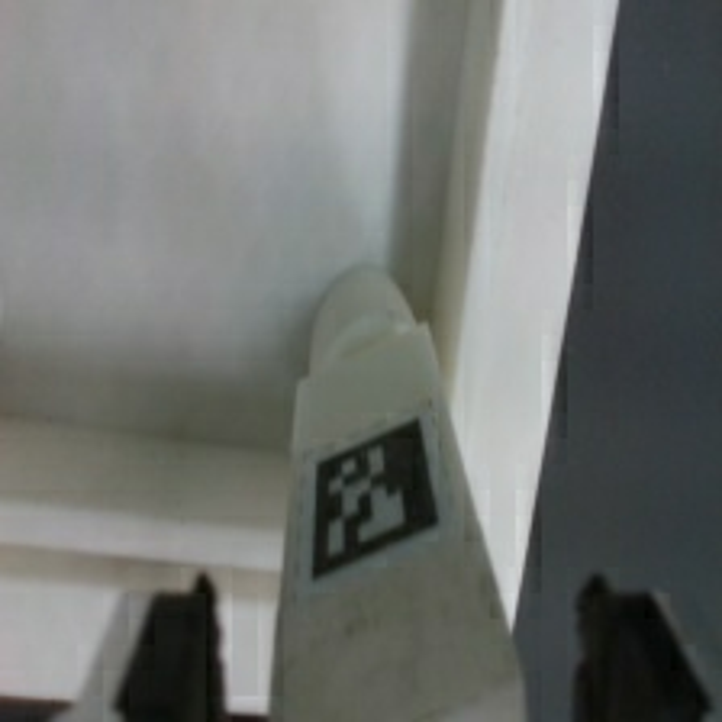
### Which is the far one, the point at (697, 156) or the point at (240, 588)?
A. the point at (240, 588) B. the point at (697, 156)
B. the point at (697, 156)

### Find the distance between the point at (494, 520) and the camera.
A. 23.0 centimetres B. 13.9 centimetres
B. 13.9 centimetres

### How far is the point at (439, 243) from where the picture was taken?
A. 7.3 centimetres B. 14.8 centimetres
B. 14.8 centimetres

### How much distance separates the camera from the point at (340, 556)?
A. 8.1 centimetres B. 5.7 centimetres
A. 8.1 centimetres

